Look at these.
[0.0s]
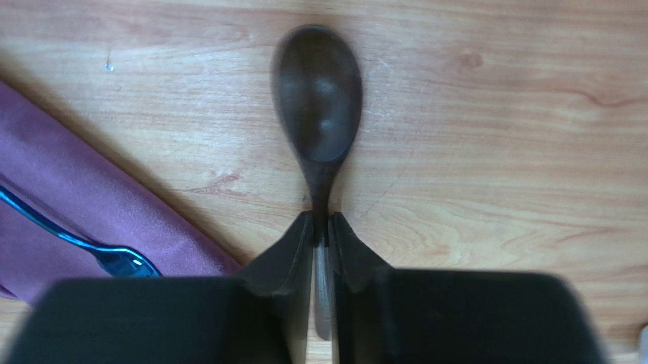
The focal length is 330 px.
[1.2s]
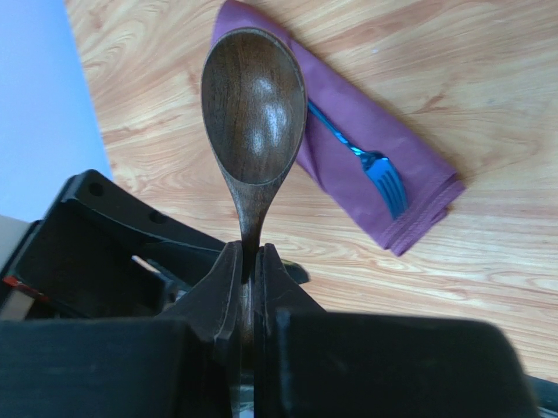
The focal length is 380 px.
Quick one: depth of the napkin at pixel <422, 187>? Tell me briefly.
Depth: 27 centimetres.
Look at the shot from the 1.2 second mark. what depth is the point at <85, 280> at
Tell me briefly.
About 17 centimetres.
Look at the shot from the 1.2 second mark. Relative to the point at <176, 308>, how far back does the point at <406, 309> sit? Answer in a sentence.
My estimate is 26 centimetres.
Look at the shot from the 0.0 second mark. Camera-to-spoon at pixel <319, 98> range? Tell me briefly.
Close to 12 centimetres.
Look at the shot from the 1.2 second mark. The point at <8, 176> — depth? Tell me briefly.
61 centimetres from the camera.
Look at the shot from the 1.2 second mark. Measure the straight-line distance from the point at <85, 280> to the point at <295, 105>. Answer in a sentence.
I'd say 13 centimetres.
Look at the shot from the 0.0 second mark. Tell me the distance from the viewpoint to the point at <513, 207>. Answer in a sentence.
I'd say 15 centimetres.
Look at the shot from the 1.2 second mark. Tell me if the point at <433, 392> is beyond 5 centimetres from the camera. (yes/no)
No
